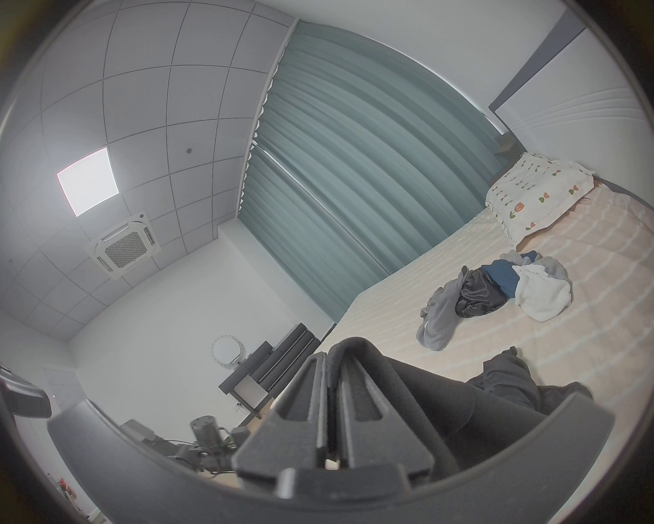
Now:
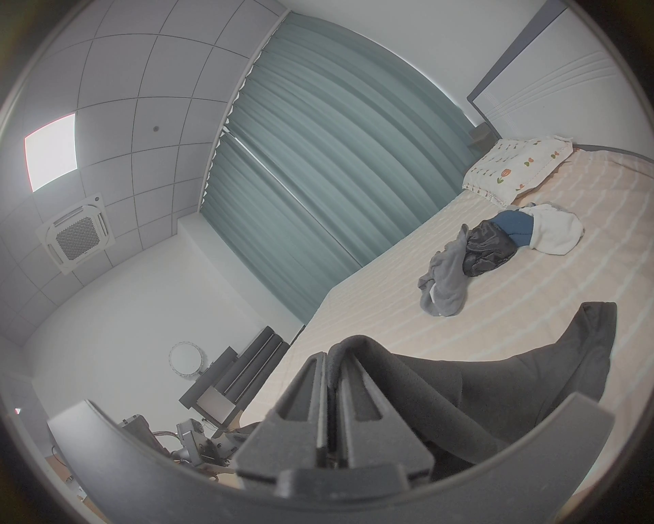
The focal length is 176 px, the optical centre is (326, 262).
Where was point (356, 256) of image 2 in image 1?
[383, 263]
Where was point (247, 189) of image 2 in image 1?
[279, 198]
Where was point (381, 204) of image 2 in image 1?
[406, 215]
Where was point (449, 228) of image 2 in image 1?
[463, 253]
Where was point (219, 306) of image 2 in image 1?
[257, 303]
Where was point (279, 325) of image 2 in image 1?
[312, 323]
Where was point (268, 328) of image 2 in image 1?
[301, 324]
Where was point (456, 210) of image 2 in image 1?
[474, 233]
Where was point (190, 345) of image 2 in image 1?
[231, 338]
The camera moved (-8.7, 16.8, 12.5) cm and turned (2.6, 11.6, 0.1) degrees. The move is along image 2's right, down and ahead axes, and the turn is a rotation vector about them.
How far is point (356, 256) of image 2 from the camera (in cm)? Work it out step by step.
Same point in image 1: (383, 263)
Lens distortion: small
With the camera's turn undone = (383, 263) rotated by (-2.6, -11.6, -0.1) degrees = (346, 271)
Parallax in y = 271 - 256 = 15 px
Pixels from centre = 271 - 262 = 9 px
Depth = (focal length * move down - pixels from centre * move ahead) / parallax = (176 * 16.8 - 9 * 12.5) / 15 = (2956.8 - 112.5) / 15 = 2844.3 / 15 = 189.6 cm
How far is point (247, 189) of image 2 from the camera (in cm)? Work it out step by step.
Same point in image 1: (279, 198)
Lens distortion: too large to triangulate
Estimated depth ≈ 207.5 cm
